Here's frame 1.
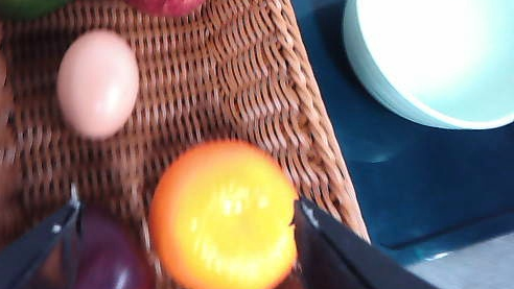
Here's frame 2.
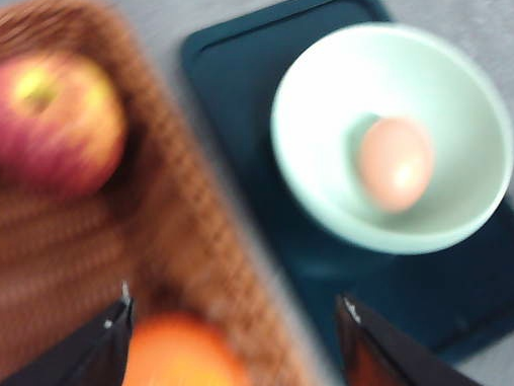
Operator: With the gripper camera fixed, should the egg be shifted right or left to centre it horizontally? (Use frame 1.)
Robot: Right.
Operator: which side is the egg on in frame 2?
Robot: Right.
